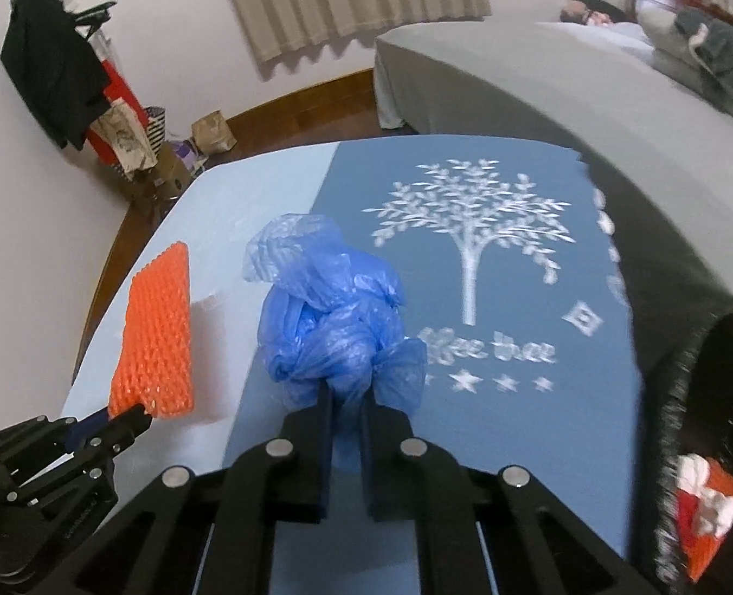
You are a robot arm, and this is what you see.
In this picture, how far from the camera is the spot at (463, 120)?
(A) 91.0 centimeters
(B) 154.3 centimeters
A
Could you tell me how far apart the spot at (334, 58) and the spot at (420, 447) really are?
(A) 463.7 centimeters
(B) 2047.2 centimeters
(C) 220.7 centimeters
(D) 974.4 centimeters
C
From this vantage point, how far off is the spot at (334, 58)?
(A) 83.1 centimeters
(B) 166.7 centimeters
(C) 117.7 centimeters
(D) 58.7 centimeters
B
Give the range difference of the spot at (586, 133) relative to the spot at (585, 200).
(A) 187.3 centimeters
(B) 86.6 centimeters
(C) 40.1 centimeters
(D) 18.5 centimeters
D
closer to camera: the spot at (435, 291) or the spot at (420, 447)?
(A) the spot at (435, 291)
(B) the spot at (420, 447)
B
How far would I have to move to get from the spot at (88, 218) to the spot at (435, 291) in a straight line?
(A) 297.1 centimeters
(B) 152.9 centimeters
B
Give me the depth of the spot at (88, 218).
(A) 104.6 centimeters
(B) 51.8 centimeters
A
